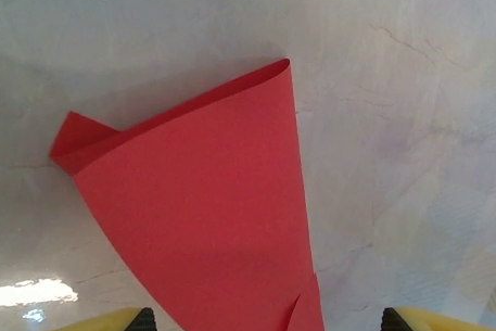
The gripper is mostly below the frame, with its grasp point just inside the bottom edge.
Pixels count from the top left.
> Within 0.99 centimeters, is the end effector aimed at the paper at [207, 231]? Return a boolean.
false
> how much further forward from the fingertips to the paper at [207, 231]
The paper at [207, 231]: 5.1 centimeters.
